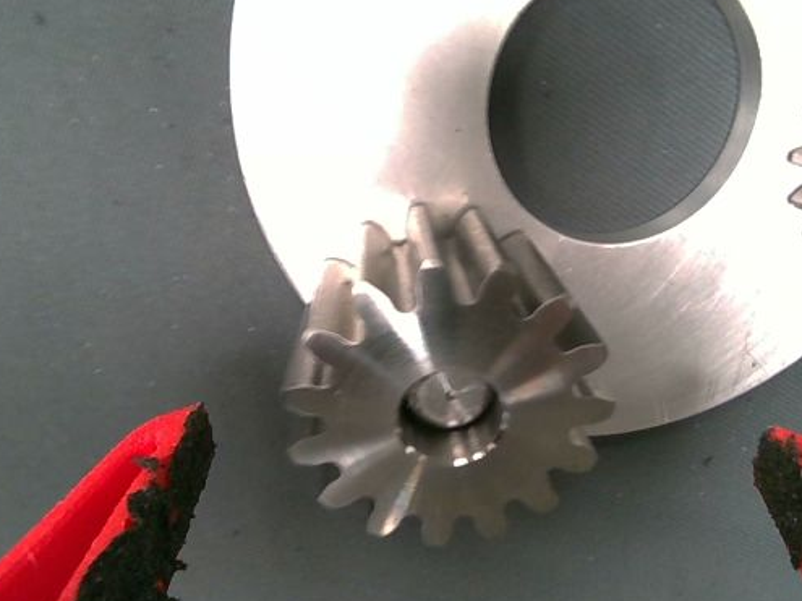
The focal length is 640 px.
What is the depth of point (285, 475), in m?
0.145
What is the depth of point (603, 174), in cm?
12.4
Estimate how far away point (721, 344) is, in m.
0.133
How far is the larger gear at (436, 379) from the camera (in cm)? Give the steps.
Actual size: about 4.6 cm
Edges: (315, 465), (564, 290)
Size in pixels = sqrt((564 - 315)^2 + (465 - 290)^2) = 304 px
Distance from the camera = focal length * actual size / size in pixels = 640 * 4.6 / 304 = 9.7 cm
